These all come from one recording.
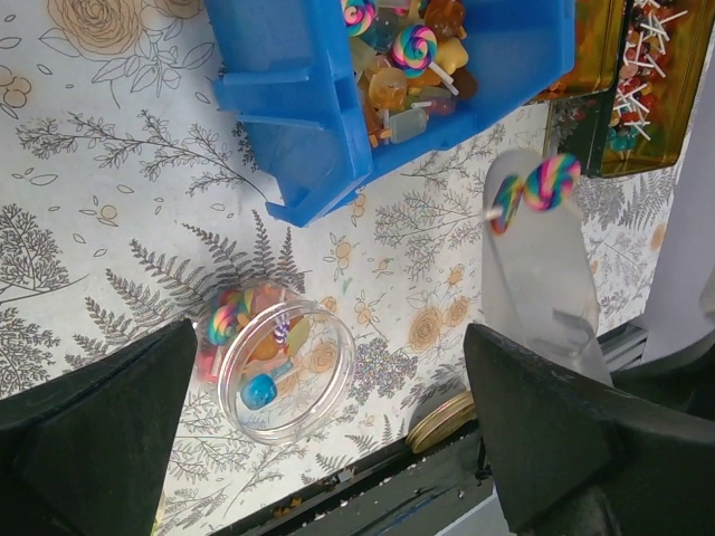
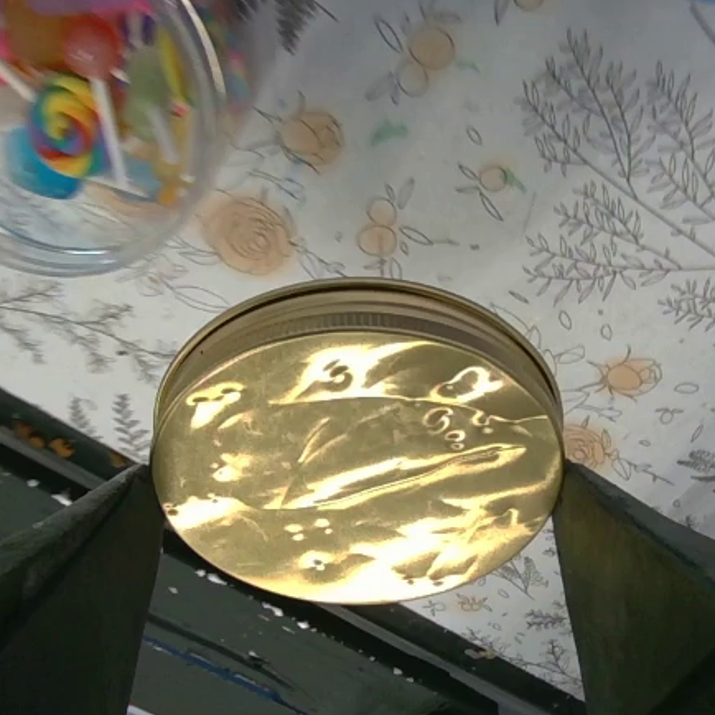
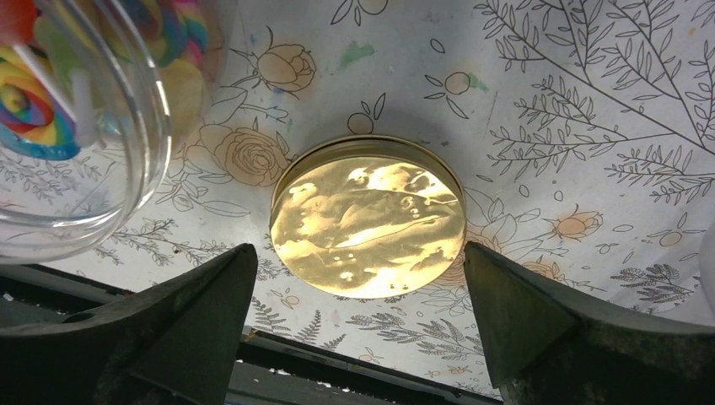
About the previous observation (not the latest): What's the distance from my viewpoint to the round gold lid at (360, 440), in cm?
about 13cm

